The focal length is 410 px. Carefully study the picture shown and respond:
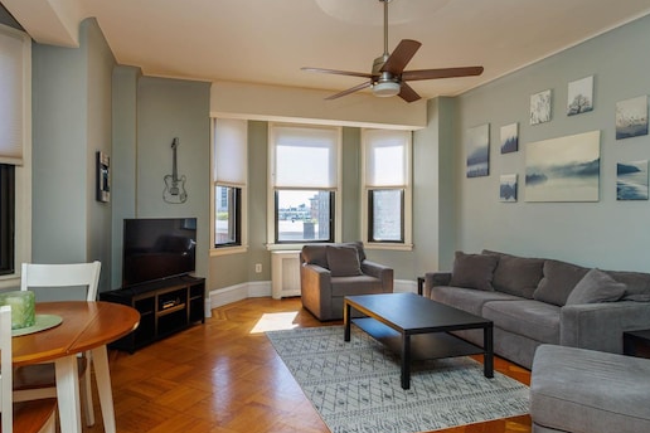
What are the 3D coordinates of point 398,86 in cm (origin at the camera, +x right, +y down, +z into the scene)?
(50, -89, 283)

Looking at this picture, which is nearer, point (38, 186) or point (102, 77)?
point (38, 186)

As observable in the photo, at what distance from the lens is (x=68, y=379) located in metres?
1.55

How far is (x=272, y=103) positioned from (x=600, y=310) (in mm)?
3760

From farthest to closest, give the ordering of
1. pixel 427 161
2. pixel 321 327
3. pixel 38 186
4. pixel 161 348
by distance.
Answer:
pixel 427 161 → pixel 321 327 → pixel 161 348 → pixel 38 186

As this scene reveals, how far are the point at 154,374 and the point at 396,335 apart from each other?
1872 millimetres

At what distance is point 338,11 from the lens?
2.98m

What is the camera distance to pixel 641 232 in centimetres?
322

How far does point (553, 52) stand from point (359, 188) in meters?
2.84

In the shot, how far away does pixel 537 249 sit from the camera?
4.14m

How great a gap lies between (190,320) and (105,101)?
7.36 feet

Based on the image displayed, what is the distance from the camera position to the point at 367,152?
19.5ft

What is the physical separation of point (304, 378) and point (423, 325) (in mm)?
924

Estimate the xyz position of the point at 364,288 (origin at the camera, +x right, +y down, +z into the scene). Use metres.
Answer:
(0.43, 0.81, 4.51)

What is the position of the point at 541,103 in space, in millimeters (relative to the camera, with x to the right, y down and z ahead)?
(2075, -1084, 4075)

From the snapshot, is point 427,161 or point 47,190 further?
point 427,161

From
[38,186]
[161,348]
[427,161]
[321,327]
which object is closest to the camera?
[38,186]

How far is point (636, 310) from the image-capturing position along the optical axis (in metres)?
2.84

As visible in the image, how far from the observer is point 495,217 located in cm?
466

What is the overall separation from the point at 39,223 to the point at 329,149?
3800 mm

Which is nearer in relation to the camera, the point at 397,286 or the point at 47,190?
the point at 47,190

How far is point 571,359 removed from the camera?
2113 millimetres

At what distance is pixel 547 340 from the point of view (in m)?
2.96
